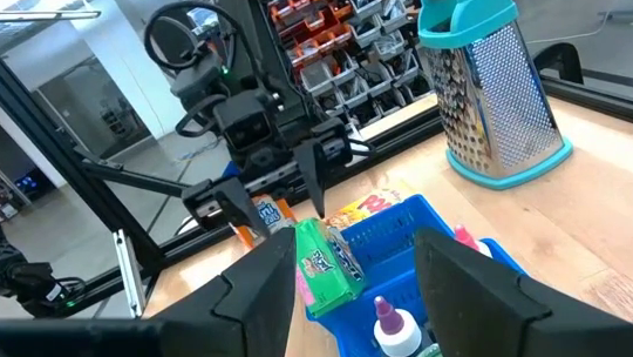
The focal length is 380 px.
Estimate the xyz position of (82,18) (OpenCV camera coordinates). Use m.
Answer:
(-2.809, -1.921, 4.478)

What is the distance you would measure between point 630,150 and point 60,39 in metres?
5.572

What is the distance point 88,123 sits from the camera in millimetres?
4796

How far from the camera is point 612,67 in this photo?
2.175 metres

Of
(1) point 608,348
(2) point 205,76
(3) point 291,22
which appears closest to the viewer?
(1) point 608,348

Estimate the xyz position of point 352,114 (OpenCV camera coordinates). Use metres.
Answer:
(0.217, -0.389, 2.294)

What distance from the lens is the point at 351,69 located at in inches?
84.59

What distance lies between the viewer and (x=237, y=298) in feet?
0.208

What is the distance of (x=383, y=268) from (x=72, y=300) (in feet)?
2.110

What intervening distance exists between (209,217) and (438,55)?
0.318 meters

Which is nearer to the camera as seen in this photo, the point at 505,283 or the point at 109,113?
the point at 505,283

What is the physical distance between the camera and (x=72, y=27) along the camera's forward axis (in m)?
4.487

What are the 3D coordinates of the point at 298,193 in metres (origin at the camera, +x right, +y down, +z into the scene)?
(-0.031, 0.025, 0.650)

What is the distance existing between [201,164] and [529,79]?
3.795 metres

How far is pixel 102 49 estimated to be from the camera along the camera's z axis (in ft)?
15.201

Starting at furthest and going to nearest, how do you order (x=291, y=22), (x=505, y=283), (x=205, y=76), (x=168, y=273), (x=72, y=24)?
(x=72, y=24)
(x=291, y=22)
(x=168, y=273)
(x=205, y=76)
(x=505, y=283)

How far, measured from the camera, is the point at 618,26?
2.567 meters

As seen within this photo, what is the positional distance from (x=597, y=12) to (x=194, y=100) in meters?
3.619

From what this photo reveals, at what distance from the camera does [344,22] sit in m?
2.092

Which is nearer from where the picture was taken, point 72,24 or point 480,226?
point 480,226

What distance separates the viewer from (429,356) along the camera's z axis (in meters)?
0.199

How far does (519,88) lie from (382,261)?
245 millimetres

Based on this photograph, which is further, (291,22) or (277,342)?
(291,22)
